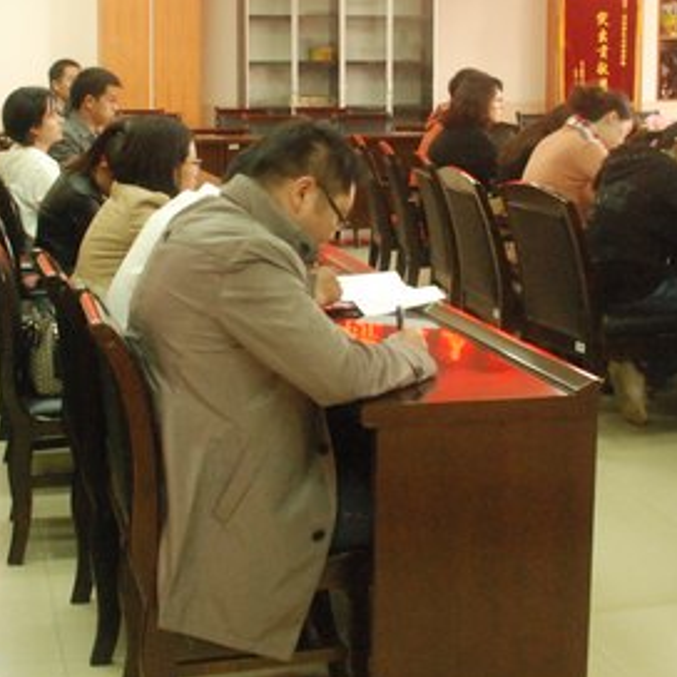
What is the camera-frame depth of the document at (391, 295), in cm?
381.5
